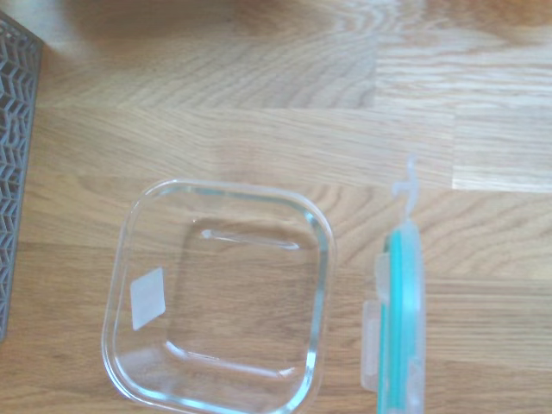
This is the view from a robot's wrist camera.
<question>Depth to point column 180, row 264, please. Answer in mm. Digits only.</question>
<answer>356</answer>
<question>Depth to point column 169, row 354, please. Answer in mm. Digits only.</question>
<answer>348</answer>
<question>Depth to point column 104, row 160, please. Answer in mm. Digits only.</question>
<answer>380</answer>
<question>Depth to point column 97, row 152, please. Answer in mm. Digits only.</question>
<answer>382</answer>
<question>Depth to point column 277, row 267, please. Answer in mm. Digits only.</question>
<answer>340</answer>
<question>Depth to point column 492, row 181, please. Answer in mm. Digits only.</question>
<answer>316</answer>
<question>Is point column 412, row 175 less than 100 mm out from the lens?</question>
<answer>No</answer>
